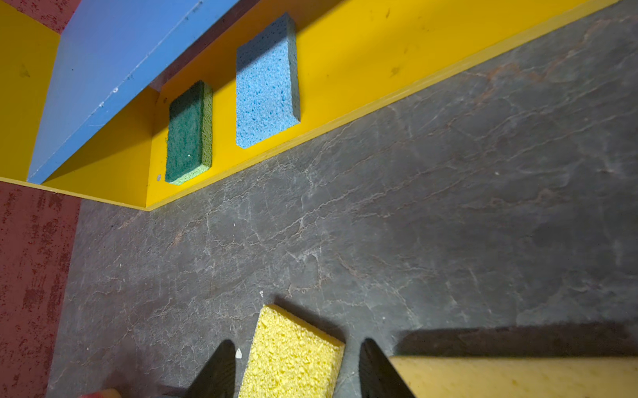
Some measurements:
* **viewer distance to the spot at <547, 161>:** 17 cm
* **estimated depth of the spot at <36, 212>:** 52 cm
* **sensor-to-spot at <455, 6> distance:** 20 cm
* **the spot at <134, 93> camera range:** 17 cm
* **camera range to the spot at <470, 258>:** 17 cm
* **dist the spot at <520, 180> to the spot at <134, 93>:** 26 cm
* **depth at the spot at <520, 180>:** 17 cm
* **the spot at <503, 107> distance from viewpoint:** 19 cm
